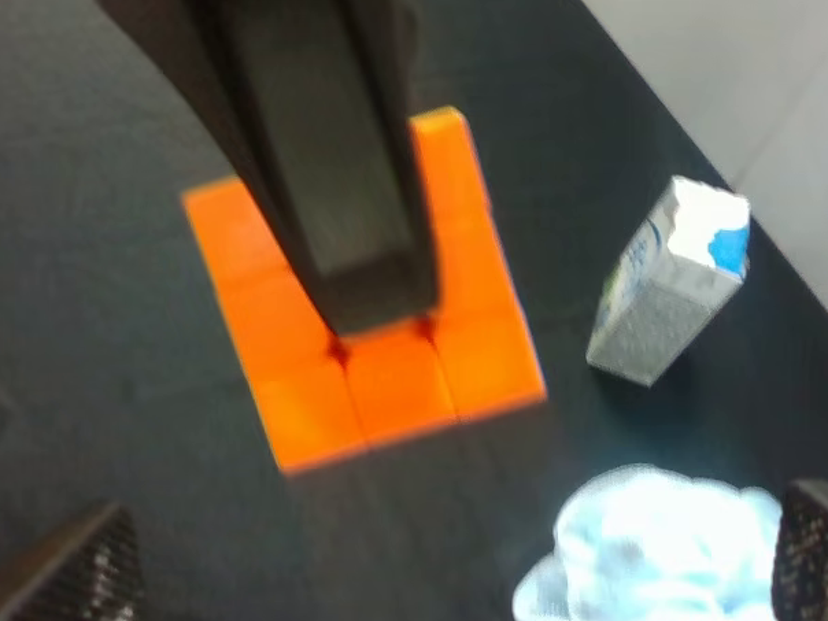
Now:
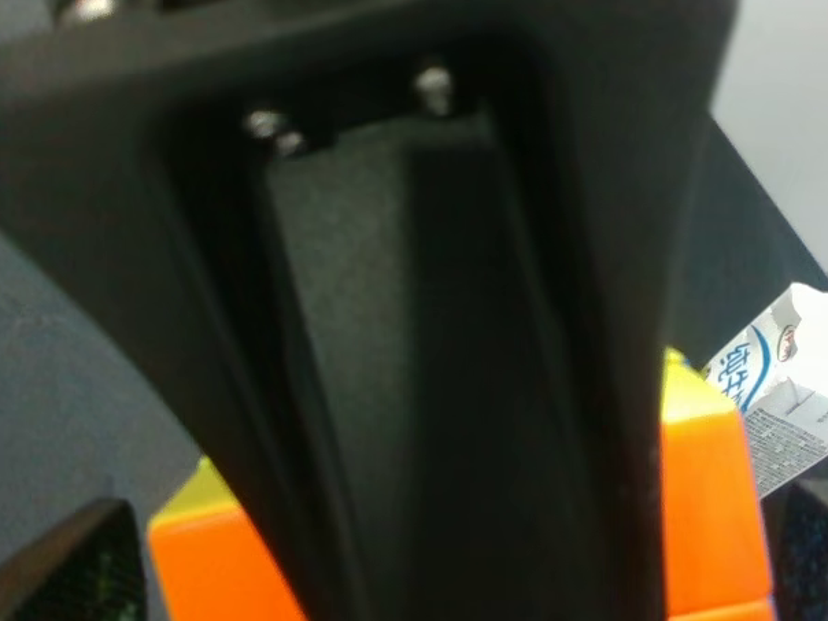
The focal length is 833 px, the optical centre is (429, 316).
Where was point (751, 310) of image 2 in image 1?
hidden
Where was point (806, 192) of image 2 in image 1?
[710, 117]
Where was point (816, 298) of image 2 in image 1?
[696, 188]
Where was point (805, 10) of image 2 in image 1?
out of view
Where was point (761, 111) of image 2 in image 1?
[669, 50]
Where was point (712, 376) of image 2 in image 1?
[623, 269]
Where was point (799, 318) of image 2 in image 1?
[678, 204]
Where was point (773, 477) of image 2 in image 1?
[672, 342]
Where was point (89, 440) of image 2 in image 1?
[105, 350]
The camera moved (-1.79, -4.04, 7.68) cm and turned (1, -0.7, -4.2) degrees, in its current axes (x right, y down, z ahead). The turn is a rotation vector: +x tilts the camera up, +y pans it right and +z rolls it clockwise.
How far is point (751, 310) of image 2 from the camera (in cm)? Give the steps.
Same point in image 1: hidden, so can't triangulate
Depth by eye ~ 51.0 cm
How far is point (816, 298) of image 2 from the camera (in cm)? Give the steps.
Same point in image 1: (696, 188)
Lens distortion: small
With the camera's turn undone = (696, 188) rotated by (-1, 0.7, 4.2) degrees = (715, 223)
Shift in x = 715 - 816 = -101 px
Pixels from centre = 715 - 429 = 286 px
Depth = (focal length * move right - pixels from centre * move ahead) / shift = (833 * (-1.79) - 286 * 7.68) / (-101) = (-1491.07 - 2196.48) / (-101) = -3687.55 / (-101) = 36.5 cm
